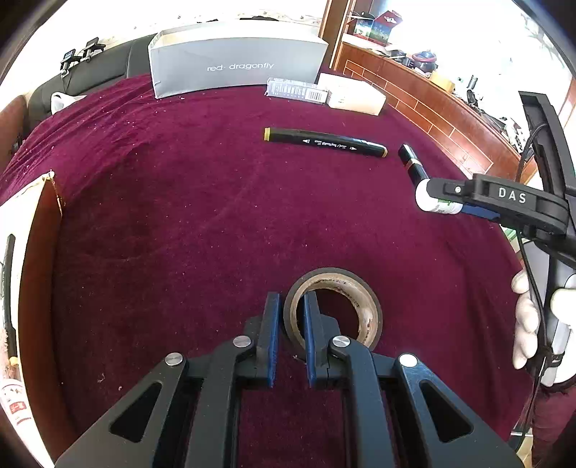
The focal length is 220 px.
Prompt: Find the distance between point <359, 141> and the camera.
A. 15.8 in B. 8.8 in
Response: B

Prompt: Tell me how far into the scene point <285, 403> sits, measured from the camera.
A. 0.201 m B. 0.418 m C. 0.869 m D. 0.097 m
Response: D

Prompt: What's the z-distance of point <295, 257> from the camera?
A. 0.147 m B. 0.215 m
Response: A

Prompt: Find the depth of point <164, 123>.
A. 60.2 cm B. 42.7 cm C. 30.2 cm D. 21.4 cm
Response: D

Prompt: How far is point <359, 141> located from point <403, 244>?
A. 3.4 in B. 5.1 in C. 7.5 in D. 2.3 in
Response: B

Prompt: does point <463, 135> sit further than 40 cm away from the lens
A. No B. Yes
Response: B

